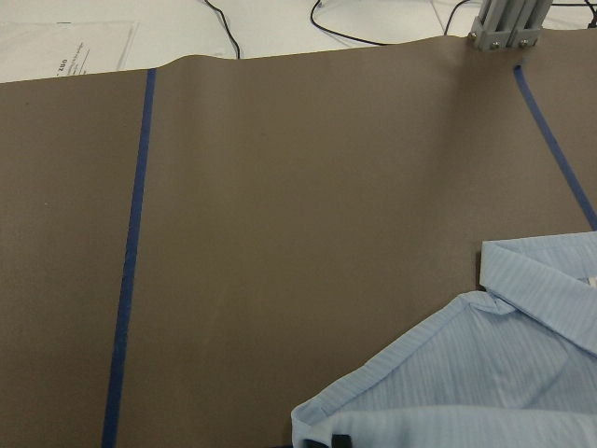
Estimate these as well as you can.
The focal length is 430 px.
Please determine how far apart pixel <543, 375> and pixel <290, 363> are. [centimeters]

Roughly 18 cm.

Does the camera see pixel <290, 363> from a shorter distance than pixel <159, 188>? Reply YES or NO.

YES

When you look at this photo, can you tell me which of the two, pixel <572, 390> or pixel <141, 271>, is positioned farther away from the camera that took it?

Pixel <141, 271>.

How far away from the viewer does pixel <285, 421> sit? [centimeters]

About 30 cm.

